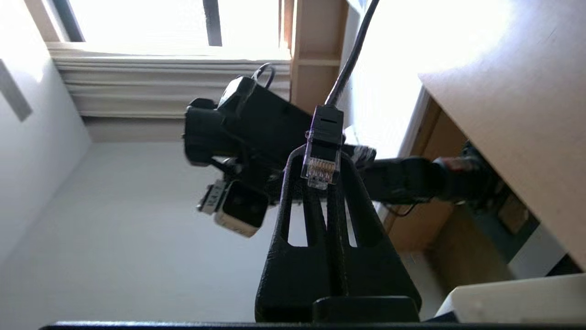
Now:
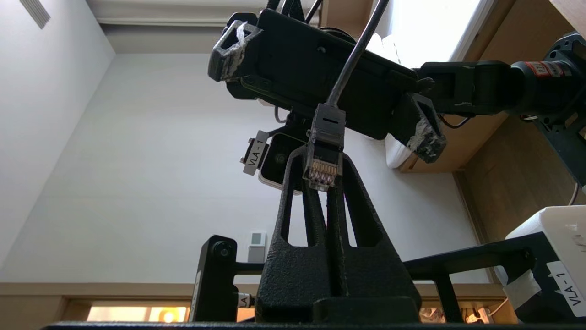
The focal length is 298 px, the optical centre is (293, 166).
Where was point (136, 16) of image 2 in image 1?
[118, 109]
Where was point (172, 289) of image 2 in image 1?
out of view
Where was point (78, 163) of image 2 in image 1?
[33, 254]
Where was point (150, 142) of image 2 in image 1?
[118, 229]
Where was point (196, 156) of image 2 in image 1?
[165, 243]
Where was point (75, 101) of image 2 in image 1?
[43, 188]
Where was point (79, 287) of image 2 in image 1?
out of view
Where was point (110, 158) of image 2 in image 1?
[71, 248]
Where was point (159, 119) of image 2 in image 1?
[130, 205]
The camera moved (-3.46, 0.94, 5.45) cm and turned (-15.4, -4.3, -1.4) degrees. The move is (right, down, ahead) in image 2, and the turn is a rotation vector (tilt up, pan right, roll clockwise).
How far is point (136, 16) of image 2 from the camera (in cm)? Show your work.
Same point in image 1: (118, 109)
Lens distortion: small
With the camera's turn undone = (118, 109) rotated by (15.4, 4.3, 1.4) degrees = (135, 19)
Parallax in y = 19 - 16 = 3 px, too small to triangulate
Depth ≈ 231.3 cm
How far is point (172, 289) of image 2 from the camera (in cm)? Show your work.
Same point in image 1: out of view, so can't triangulate
Depth ≈ 146.1 cm
